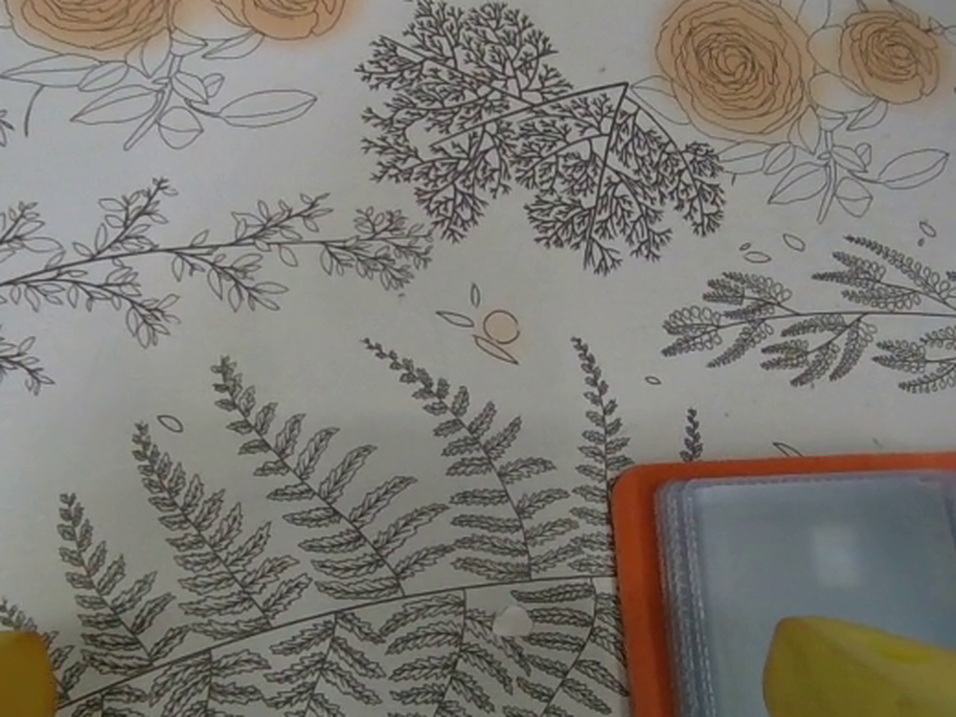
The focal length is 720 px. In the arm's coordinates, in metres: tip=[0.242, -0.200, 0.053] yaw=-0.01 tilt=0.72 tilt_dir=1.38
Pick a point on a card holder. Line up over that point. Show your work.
Card holder: pixel (868, 548)
Going straight down, the gripper lands at: (373, 638)
Error right in the image ~ 0.095 m
Error up in the image ~ 0.014 m
Image right, in the arm's axes = (cos(yaw), sin(yaw)) = (cos(-0.01), sin(-0.01)) = (1.000, -0.010)
Image up, in the arm's axes = (-sin(yaw), cos(yaw)) = (0.010, 1.000)
Move = error right * image right + error up * image up = 0.095 * (1.000, -0.010) + 0.014 * (0.010, 1.000) = (0.095, 0.013) m
Target = tip + move = (0.242, -0.200) + (0.095, 0.013) = (0.337, -0.187) m
Length of the move = sqrt(0.095**2 + 0.013**2) = 0.096 m
Lined up already (within 0.02 m)? 0.096 >= 0.02, so no
